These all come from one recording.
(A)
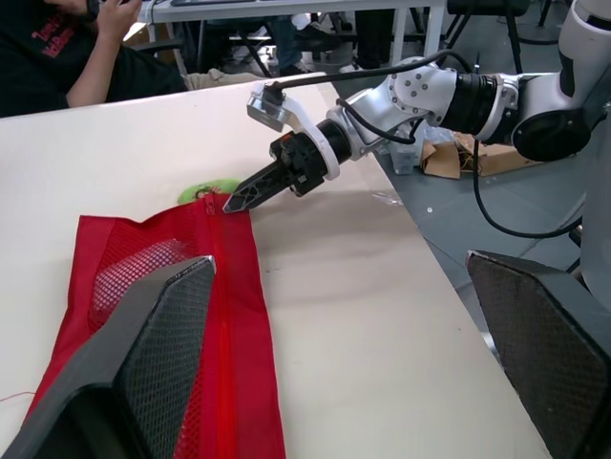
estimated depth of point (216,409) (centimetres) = 24.4
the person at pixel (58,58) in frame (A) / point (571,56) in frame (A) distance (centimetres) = 99.6
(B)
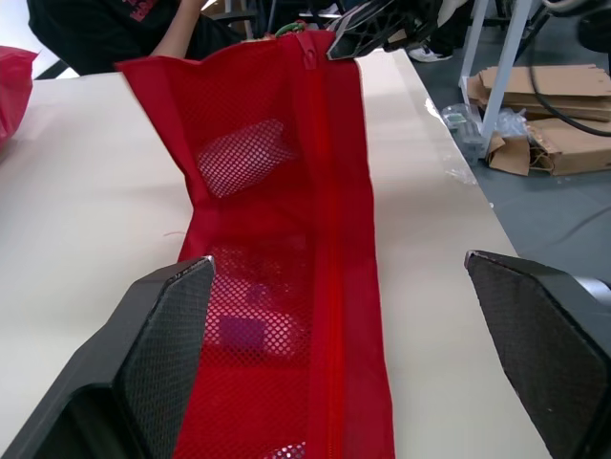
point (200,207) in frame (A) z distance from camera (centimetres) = 36.9
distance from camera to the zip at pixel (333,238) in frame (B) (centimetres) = 32.1
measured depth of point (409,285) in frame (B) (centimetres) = 30.2
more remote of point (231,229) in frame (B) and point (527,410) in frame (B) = point (231,229) in frame (B)
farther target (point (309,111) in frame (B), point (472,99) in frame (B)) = point (472,99) in frame (B)
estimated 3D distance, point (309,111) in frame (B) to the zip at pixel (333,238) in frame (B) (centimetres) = 10.7
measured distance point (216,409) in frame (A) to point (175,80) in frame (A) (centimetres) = 102.1
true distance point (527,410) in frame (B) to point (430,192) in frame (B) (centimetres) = 32.4
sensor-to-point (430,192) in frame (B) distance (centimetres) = 38.0
